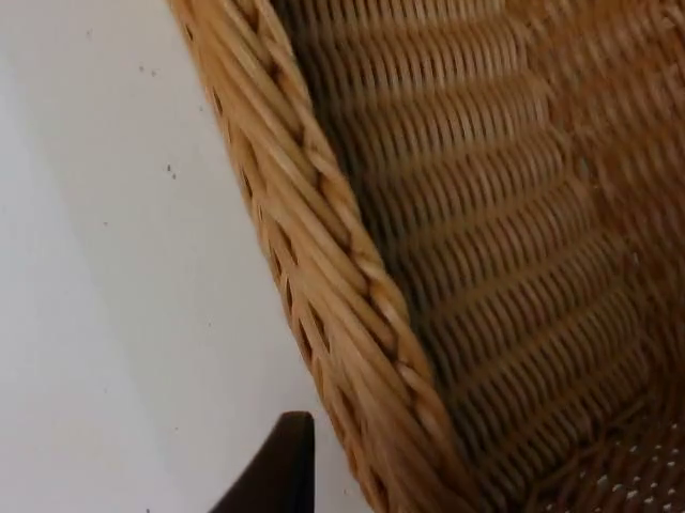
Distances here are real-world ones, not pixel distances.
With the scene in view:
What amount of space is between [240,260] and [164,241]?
24 mm

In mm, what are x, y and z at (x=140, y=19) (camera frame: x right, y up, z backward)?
(-64, 78, -207)

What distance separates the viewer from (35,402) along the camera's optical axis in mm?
162

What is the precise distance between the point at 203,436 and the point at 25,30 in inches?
4.92

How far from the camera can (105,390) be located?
0.562ft

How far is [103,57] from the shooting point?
0.647 feet

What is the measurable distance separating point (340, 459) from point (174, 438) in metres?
0.052

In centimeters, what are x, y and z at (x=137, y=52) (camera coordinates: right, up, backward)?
(-6.4, 6.6, -20.3)

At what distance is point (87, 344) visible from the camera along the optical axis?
17.2 centimetres

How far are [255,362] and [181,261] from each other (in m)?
0.037

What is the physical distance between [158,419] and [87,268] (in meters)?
0.045

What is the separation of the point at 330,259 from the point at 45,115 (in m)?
0.098

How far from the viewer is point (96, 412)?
16.9 centimetres

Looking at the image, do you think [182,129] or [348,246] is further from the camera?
[182,129]

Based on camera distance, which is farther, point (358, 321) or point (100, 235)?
point (100, 235)

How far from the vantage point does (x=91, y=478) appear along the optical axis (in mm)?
164

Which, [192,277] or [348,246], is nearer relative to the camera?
[348,246]

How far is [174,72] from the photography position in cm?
20.8

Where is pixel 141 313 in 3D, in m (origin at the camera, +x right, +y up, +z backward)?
(-0.056, -0.012, -0.182)

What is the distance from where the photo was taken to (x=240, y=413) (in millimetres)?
189

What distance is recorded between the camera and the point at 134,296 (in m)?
0.182
